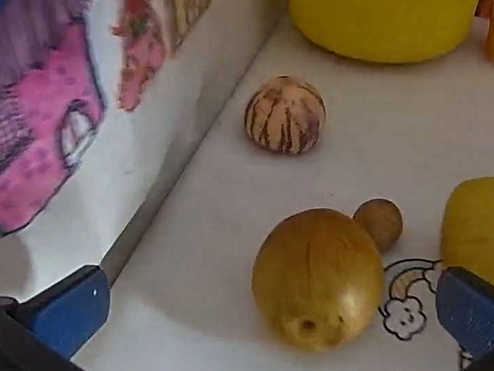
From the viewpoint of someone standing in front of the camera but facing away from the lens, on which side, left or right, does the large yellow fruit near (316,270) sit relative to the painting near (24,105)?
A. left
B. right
B
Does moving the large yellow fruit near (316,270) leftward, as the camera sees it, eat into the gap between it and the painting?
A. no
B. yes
B
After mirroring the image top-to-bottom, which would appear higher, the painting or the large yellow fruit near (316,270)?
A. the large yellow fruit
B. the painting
A
